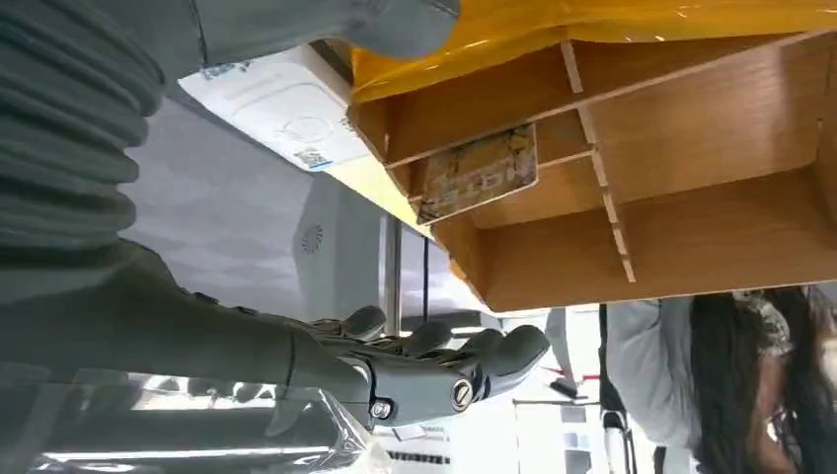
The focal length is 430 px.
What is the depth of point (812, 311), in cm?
77.1
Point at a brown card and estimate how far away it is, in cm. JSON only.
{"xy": [478, 174], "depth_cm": 17.4}
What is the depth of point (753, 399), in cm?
70.9
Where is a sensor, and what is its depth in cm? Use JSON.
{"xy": [286, 104], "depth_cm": 24.7}
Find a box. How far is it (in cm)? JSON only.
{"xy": [691, 197], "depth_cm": 24.4}
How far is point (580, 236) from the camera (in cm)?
26.9
